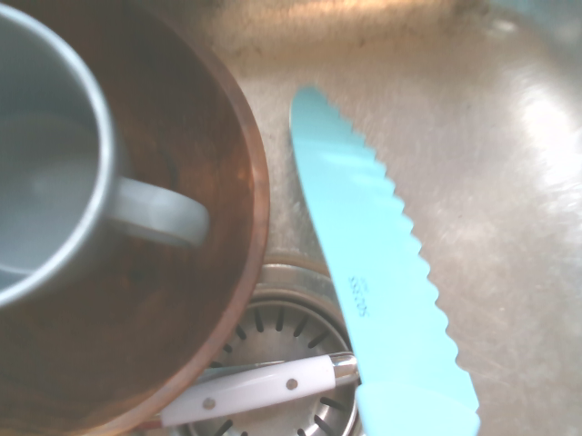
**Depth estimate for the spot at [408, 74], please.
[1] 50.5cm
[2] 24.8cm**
[2]

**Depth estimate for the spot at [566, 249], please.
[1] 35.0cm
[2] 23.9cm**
[2]

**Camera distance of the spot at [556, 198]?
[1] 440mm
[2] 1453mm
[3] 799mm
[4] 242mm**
[4]

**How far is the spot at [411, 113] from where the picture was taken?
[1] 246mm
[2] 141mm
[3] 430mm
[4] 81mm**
[1]

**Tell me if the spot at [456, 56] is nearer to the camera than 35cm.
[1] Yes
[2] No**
[1]

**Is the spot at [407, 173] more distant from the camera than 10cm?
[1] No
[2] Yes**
[2]

